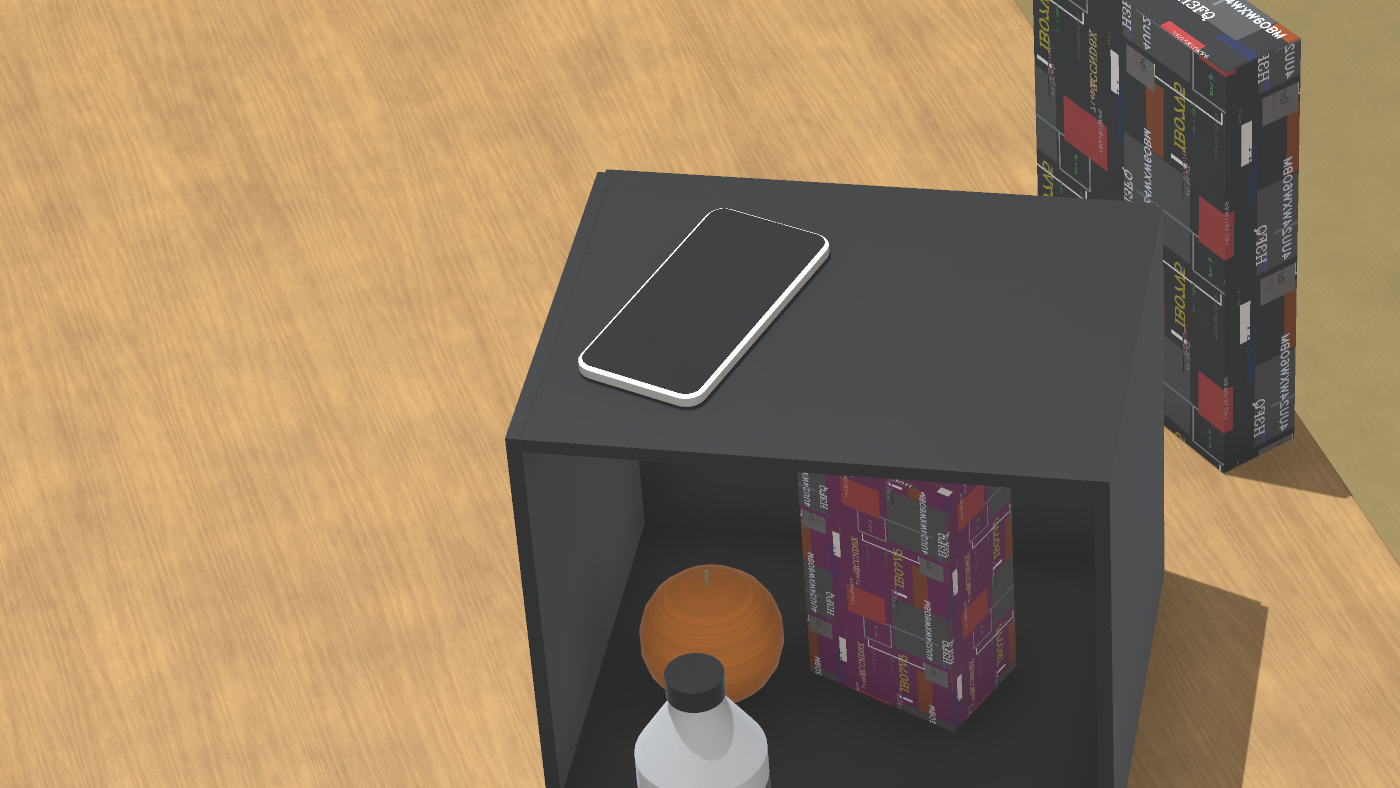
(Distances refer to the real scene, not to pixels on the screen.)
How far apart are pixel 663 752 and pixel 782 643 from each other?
20.9 centimetres

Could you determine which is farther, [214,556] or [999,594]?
[214,556]

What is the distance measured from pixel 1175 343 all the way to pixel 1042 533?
0.466 feet

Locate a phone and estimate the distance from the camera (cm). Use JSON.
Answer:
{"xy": [704, 307], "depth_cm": 243.5}

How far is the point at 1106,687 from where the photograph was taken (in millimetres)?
2404

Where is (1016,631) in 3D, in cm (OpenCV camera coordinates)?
(17.3, 13.0, 260.6)

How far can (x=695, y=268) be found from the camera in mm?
2461

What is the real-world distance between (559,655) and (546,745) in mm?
49

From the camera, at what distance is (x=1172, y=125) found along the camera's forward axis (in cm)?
260.5

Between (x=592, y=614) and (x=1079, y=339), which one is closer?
(x=1079, y=339)

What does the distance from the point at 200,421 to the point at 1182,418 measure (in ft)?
1.892

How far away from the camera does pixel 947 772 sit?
2.522m

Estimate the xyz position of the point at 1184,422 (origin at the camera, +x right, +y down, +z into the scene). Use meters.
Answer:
(0.277, 0.016, 2.725)

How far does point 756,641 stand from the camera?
8.316ft

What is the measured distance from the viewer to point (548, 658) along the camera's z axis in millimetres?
2473

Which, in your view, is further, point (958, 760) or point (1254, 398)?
point (1254, 398)

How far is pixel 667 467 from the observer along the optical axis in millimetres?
2668

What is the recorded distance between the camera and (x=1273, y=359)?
268.3 cm
